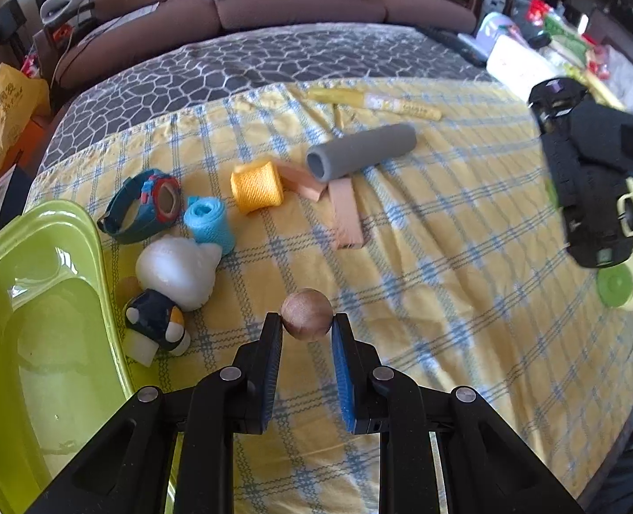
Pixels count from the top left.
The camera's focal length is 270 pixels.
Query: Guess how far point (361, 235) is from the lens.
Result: 17.3 centimeters
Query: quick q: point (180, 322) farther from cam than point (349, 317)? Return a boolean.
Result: False
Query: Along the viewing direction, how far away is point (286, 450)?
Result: 12.0 centimeters
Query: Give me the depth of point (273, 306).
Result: 15.5 centimeters
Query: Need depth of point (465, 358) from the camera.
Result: 14.4 centimeters
